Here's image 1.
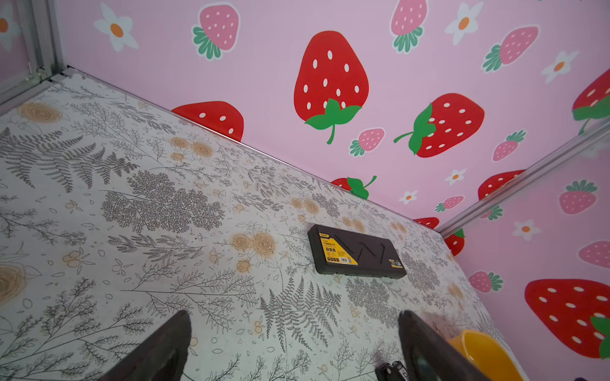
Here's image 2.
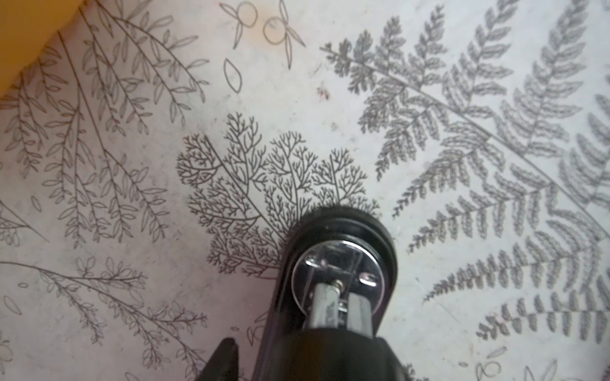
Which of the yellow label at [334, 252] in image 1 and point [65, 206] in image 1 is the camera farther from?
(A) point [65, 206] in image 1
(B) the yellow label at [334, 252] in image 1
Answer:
(B)
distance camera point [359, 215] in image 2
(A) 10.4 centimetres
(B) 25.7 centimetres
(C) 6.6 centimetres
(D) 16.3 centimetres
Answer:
(A)
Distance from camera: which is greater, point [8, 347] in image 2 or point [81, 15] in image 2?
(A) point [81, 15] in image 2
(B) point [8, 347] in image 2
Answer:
(B)
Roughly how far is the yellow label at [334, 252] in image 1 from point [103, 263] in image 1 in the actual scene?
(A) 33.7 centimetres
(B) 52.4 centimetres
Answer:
(A)
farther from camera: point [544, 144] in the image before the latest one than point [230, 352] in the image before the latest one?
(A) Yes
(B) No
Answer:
(A)
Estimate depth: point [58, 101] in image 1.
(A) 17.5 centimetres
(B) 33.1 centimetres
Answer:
(B)
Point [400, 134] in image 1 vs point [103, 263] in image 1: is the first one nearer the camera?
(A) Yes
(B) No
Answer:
(B)
